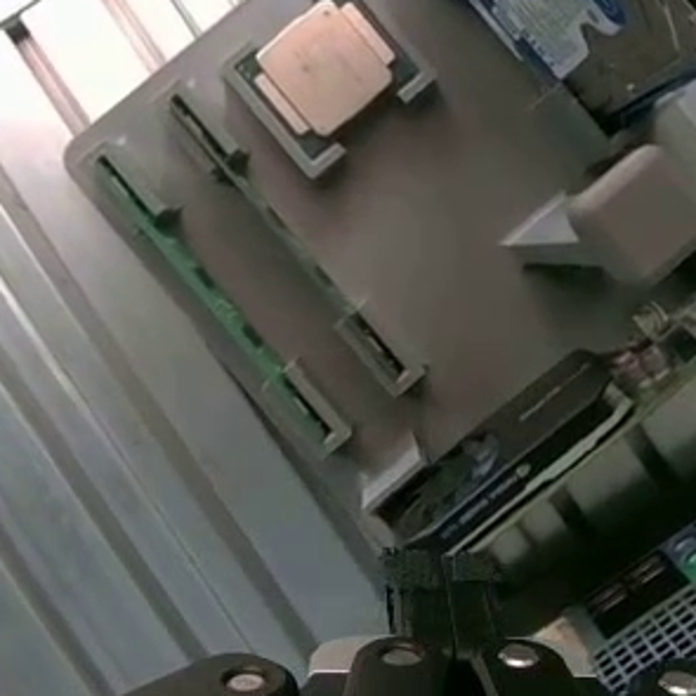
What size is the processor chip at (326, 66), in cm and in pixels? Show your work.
Real span ≈ 5.0 cm
Edges: (274, 110), (374, 27)
Span in the image = sqrt((374 - 274)^2 + (110 - 27)^2) = 130 px
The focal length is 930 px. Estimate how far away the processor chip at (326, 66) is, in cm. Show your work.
Distance from the camera = focal length * real span / span in the image = 930 * 5.0 / 130 = 35.8 cm
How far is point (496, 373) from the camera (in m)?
0.372
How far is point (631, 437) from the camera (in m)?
0.384
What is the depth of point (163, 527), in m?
0.377
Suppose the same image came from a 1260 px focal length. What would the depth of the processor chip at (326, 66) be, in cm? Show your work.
Distance from the camera = focal length * real span / span in the image = 1260 * 5.0 / 130 = 48.5 cm
